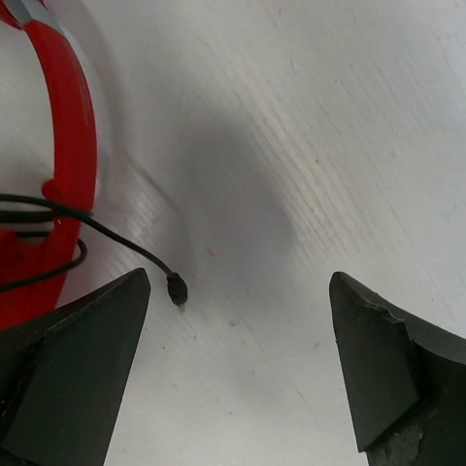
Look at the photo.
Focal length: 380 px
* **the headphones left/right from fingers (m):** left: 0.083
